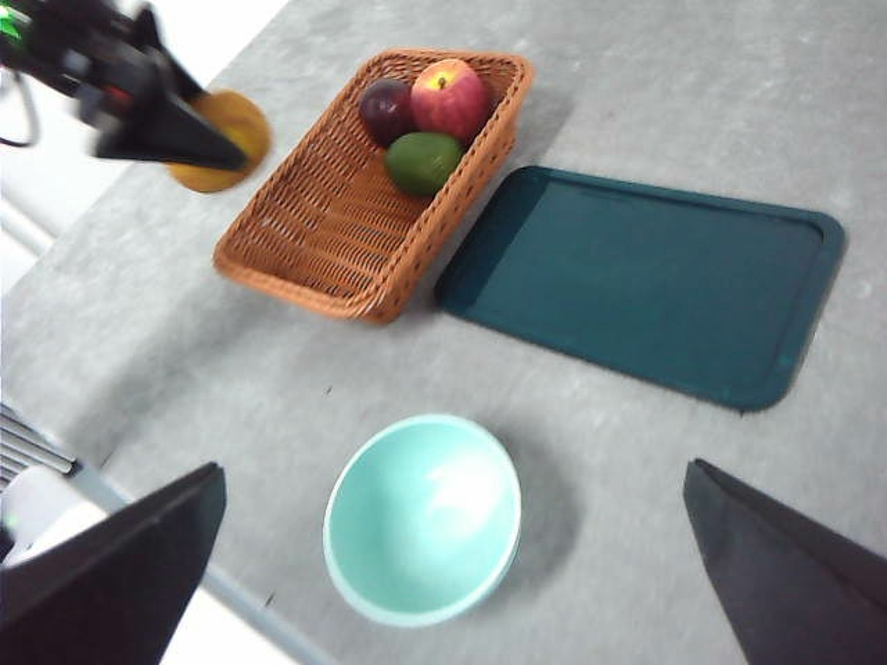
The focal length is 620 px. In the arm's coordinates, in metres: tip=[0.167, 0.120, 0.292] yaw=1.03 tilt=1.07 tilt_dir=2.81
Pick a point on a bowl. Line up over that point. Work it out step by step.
Bowl: pixel (423, 518)
Spot straight below the gripper: below the picture
Gap right in the picture ≈ -0.122 m
Gap up in the picture ≈ 0.103 m
Picture right, in the arm's axes = (cos(yaw), sin(yaw)) = (cos(1.03), sin(1.03)) = (0.515, 0.857)
Picture up, in the arm's axes = (-sin(yaw), cos(yaw)) = (-0.857, 0.515)
Move = gap right × picture right + gap up × picture up = -0.122 × (0.515, 0.857) + 0.103 × (-0.857, 0.515) = (-0.151, -0.052) m
Target = tip + move = (0.167, 0.120) + (-0.151, -0.052) = (0.016, 0.068) m
Length of the move = √((-0.151)² + (-0.052)²) = 0.160 m
Already lined up (within 0.02 m)? 0.160 ≥ 0.02, so no
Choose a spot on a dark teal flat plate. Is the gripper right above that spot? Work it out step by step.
Dark teal flat plate: pixel (653, 283)
Spot straight below the gripper: below the picture
Gap right in the picture ≈ 0.055 m
Gap up in the picture ≈ 0.251 m
Picture right, in the arm's axes = (cos(yaw), sin(yaw)) = (cos(1.03), sin(1.03)) = (0.515, 0.857)
Picture up, in the arm's axes = (-sin(yaw), cos(yaw)) = (-0.857, 0.515)
Move = gap right × picture right + gap up × picture up = 0.055 × (0.515, 0.857) + 0.251 × (-0.857, 0.515) = (-0.187, 0.176) m
Target = tip + move = (0.167, 0.120) + (-0.187, 0.176) = (-0.020, 0.296) m
Length of the move = √((-0.187)² + 0.176²) = 0.257 m
Lined up (within 0.02 m)? 0.257 ≥ 0.02, so no
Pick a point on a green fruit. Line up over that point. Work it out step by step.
Green fruit: pixel (423, 162)
Spot straight below the gripper: below the picture
Gap right in the picture ≈ -0.101 m
Gap up in the picture ≈ 0.379 m
Picture right, in the arm's axes = (cos(yaw), sin(yaw)) = (cos(1.03), sin(1.03)) = (0.515, 0.857)
Picture up, in the arm's axes = (-sin(yaw), cos(yaw)) = (-0.857, 0.515)
Move = gap right × picture right + gap up × picture up = -0.101 × (0.515, 0.857) + 0.379 × (-0.857, 0.515) = (-0.377, 0.109) m
Target = tip + move = (0.167, 0.120) + (-0.377, 0.109) = (-0.210, 0.229) m
Length of the move = √((-0.377)² + 0.109²) = 0.392 m
Already lined up (within 0.02 m)? 0.392 ≥ 0.02, so no
